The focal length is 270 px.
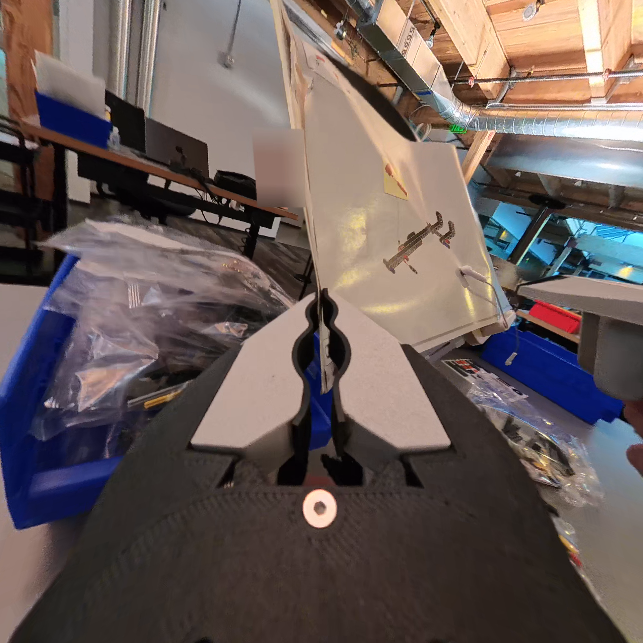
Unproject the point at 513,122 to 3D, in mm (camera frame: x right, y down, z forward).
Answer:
(2513, -2605, 3524)

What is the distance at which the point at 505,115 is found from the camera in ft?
11.723

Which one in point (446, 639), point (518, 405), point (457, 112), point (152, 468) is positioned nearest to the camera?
point (446, 639)

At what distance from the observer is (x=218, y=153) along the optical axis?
3824 mm

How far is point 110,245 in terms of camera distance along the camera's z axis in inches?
8.17

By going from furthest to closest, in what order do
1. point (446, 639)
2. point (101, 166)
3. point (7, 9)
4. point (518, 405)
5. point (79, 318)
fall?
1. point (7, 9)
2. point (101, 166)
3. point (518, 405)
4. point (79, 318)
5. point (446, 639)

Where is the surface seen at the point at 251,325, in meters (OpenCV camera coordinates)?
(-0.056, 0.003, 0.216)

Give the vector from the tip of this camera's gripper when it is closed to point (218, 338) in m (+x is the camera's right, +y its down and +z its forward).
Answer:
(-0.082, 0.029, 0.062)

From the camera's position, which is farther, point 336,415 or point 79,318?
point 79,318

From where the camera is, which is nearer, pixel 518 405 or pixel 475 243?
pixel 475 243

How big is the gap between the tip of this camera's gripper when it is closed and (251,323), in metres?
0.087

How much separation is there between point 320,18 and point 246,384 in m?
5.140

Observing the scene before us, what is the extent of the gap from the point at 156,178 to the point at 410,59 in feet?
10.745

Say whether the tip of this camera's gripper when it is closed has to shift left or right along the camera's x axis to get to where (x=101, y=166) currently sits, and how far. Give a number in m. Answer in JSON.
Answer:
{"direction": "left", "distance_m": 0.921}

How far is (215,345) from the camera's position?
0.702 ft

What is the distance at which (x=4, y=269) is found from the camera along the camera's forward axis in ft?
4.441

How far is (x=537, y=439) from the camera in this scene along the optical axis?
454 millimetres

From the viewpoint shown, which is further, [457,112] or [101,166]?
[457,112]

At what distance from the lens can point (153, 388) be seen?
18.5 centimetres

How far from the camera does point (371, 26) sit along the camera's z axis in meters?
2.718

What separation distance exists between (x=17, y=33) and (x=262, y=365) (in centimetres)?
260.6

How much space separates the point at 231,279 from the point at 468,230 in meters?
0.244

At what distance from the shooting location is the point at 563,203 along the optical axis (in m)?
3.105

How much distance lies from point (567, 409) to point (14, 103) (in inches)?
114.67

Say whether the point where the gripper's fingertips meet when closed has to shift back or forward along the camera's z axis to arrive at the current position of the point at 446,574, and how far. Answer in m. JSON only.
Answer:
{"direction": "back", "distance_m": 0.110}

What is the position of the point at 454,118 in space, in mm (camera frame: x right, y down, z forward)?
(1924, -2948, 3909)

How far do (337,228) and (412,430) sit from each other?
13.0 centimetres
